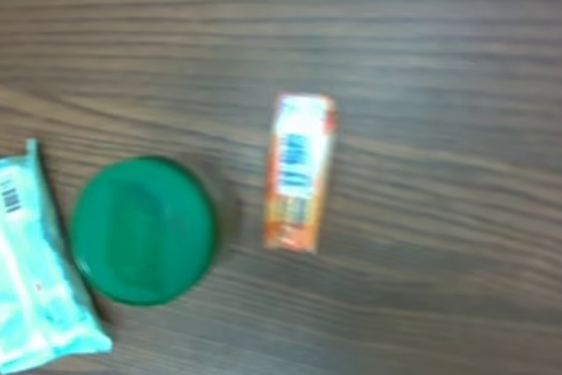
[request] To make the green lid at pixel (146, 228) bump the green packet at pixel (34, 325) by a sideways shove, should the shove go leftward or rightward, as the camera sees it?
[reply] Leftward
[request] In a y-up frame laid over the photo, is the y component of the offset vector from the green lid at pixel (146, 228) toward the green packet at pixel (34, 325) positive or negative?
[reply] Negative
[request] In this photo, which edge of the green packet at pixel (34, 325) faces toward the green lid at pixel (146, 228): left or right?
[reply] Right
[request] After mirroring the image top-to-bottom, which would appear higher, the green packet at pixel (34, 325) or the green lid at pixel (146, 228)?
[reply] The green packet
